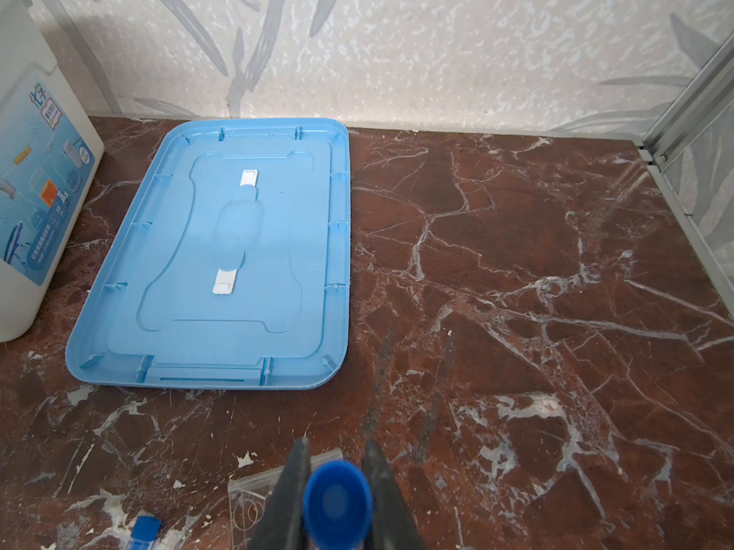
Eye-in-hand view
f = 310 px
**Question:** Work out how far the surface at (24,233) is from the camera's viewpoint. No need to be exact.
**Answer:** 253 mm

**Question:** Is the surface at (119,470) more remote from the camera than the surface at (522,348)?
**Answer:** no

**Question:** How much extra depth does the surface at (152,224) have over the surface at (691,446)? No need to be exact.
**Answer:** 67 mm

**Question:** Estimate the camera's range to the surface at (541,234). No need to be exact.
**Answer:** 354 mm

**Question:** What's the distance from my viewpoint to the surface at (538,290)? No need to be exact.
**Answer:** 318 mm

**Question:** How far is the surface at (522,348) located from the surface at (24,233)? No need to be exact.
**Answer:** 463 mm

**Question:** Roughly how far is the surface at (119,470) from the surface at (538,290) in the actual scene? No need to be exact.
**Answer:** 385 mm

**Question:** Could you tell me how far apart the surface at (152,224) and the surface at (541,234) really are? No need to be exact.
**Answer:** 426 mm

